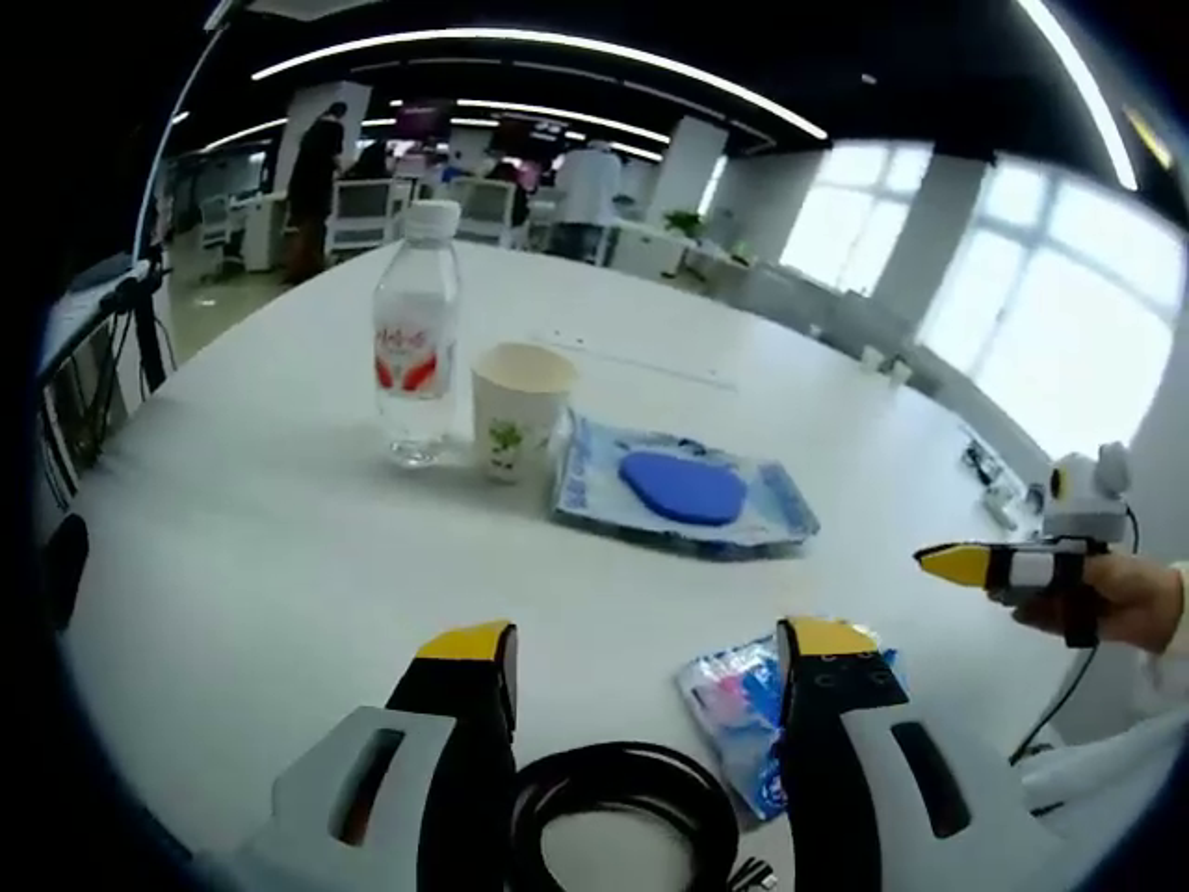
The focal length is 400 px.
Prompt: A lid slides in horizontally and hides the paper cup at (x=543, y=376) only after hiding the blue tissue pack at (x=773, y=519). From which side of the image does it enter: right or left?
A. right
B. left
Response: A

Prompt: Nudge the blue tissue pack a little leftward in the picture: are the paper cup and the blue tissue pack then further apart or closer together?
A. closer together
B. further apart
Response: A

